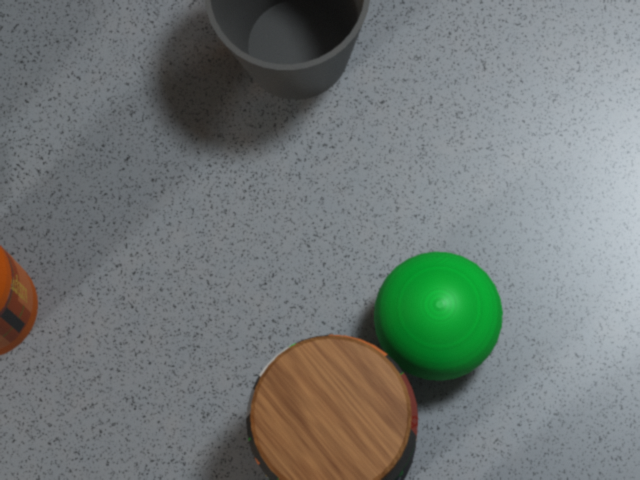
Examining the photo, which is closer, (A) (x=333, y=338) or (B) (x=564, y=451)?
(A) (x=333, y=338)

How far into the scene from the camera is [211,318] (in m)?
1.040

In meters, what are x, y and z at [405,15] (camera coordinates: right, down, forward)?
(0.047, -0.124, 1.071)

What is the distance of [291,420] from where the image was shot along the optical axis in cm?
92.3

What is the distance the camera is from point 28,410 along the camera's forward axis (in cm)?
103.3

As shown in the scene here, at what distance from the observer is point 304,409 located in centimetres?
92.4

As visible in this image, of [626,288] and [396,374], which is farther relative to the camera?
[626,288]

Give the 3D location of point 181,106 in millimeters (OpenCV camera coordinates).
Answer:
(-76, -73, 1065)

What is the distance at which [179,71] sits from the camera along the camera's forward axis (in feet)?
3.508

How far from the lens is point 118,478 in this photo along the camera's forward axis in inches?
40.29

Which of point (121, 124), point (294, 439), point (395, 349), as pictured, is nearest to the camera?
point (294, 439)

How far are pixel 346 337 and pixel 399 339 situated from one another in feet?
0.176

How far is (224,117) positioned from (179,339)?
0.411 ft

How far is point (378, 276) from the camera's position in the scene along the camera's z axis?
40.99 inches

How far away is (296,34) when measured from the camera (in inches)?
42.01

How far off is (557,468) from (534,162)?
166mm

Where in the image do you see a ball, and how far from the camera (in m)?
(438,315), 0.968 m

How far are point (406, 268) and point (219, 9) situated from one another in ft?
0.540
